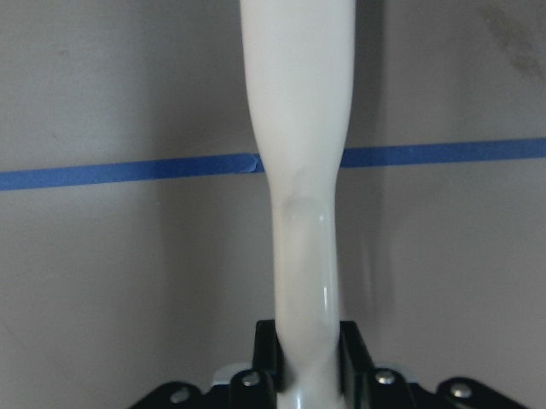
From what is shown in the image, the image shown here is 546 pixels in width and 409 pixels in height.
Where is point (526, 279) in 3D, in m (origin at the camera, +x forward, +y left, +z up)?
(0.216, -0.137, -0.040)

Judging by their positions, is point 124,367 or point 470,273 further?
point 124,367

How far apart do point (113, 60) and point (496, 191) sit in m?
0.20

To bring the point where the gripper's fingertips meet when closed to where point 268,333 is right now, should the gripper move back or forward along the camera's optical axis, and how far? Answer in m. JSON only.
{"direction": "back", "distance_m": 0.021}

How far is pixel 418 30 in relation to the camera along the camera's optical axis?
18.1cm

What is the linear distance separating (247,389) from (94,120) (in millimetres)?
153

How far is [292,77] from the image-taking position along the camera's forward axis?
13.5 cm

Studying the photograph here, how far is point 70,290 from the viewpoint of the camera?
0.739 ft

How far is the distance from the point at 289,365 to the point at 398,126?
12.6 centimetres

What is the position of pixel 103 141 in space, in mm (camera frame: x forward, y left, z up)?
(200, 87, 33)

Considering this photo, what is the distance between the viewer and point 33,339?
0.24 metres

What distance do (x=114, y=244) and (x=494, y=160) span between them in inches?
7.97

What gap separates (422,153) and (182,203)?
12.5 centimetres

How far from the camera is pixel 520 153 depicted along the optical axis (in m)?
0.20

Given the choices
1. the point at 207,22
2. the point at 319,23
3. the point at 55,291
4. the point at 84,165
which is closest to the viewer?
the point at 319,23

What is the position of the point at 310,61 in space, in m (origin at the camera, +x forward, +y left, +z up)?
(0.134, -0.012, 0.049)

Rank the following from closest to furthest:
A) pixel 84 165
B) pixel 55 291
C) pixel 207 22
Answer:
1. pixel 207 22
2. pixel 84 165
3. pixel 55 291

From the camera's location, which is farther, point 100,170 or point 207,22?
point 100,170

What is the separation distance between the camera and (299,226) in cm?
13.8

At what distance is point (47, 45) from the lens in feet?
0.61

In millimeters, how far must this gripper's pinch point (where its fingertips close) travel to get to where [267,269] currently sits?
64

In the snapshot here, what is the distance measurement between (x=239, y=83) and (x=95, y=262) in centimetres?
12.6

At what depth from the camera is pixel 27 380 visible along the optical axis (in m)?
0.24

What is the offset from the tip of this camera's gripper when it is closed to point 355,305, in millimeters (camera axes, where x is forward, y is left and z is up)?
(63, -33, 1)

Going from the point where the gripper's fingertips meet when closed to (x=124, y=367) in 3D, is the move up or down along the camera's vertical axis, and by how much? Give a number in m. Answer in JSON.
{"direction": "down", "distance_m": 0.041}

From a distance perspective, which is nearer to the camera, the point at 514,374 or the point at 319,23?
the point at 319,23

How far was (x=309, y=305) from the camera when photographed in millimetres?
138
